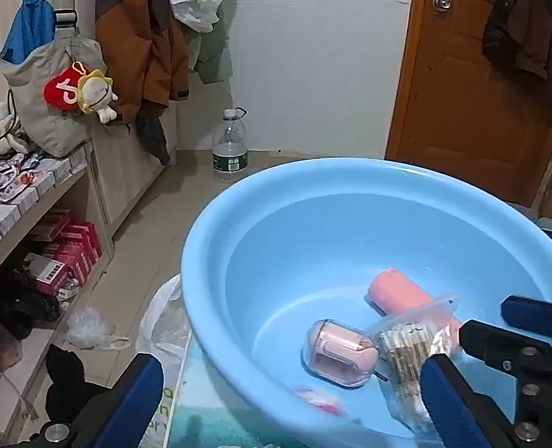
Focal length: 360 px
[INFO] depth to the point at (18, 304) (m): 0.7
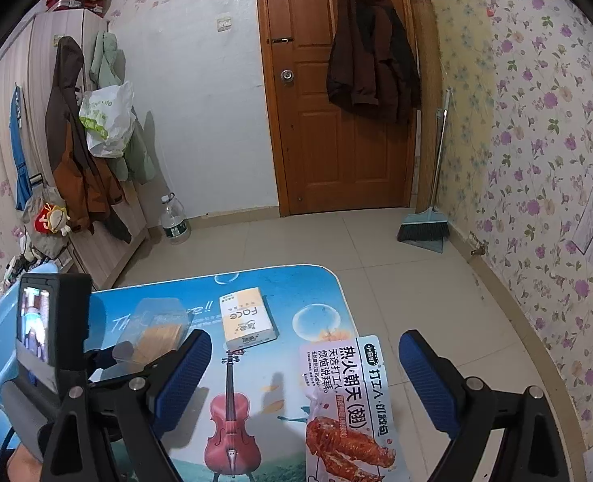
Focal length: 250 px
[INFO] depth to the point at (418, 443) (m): 0.5
